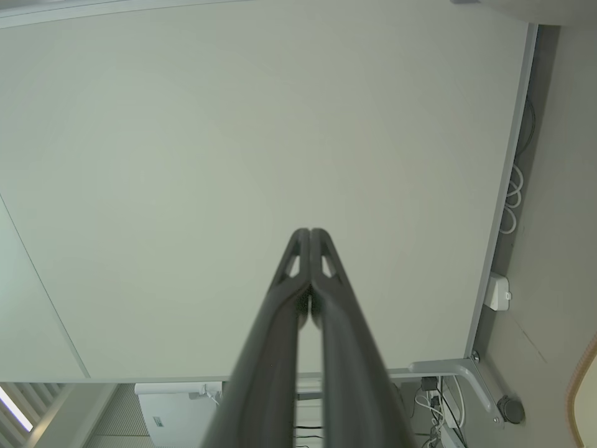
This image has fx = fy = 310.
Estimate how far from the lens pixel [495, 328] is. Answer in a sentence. Seen from the camera, pixel [495, 328] lies at a depth of 84.1 centimeters.
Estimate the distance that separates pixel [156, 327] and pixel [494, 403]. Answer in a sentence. The distance separating pixel [156, 327] and pixel [494, 403] is roughly 93.1 centimeters.
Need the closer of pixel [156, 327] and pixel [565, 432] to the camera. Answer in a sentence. Between pixel [156, 327] and pixel [565, 432], the one closer to the camera is pixel [565, 432].
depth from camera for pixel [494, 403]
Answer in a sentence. Along the camera's viewing axis, pixel [494, 403] is 76.0 centimeters out.
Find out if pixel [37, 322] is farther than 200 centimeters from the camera no
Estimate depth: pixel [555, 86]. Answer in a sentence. Relative to the camera, pixel [555, 86] sits at a depth of 56.8 centimeters.
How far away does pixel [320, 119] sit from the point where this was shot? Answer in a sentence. Looking through the camera, pixel [320, 119] is about 60.9 centimeters away.
